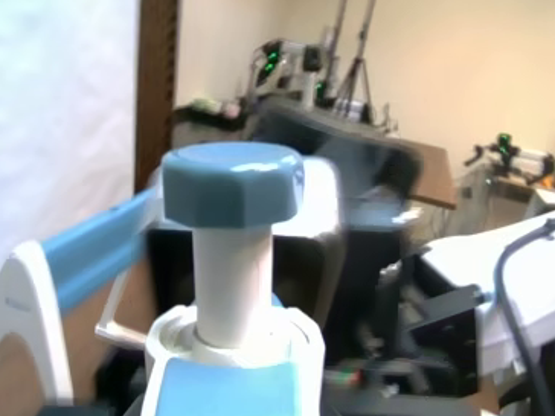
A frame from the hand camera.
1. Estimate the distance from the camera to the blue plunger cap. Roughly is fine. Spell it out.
sixty-six millimetres
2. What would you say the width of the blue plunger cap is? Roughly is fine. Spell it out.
twenty millimetres
